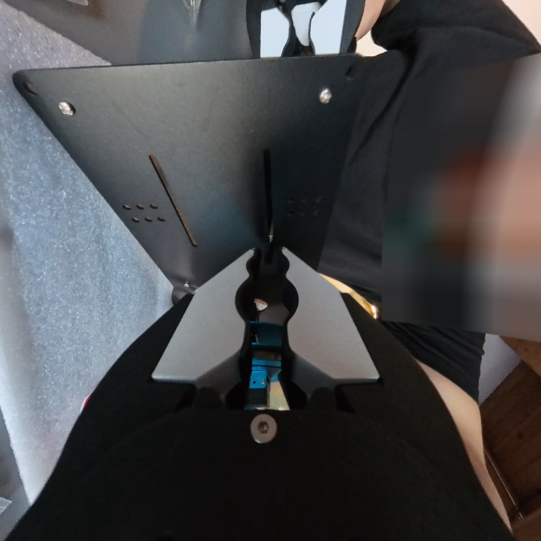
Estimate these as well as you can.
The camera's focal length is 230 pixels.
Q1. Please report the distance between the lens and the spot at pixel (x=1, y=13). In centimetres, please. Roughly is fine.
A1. 8

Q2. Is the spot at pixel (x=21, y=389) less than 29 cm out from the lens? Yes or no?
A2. yes

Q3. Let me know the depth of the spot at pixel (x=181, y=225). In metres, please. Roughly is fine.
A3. 0.15

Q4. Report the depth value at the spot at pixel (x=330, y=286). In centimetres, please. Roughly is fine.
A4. 10

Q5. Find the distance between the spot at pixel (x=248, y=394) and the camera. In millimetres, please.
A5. 185

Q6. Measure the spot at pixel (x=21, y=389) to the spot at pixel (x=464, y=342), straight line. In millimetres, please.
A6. 469

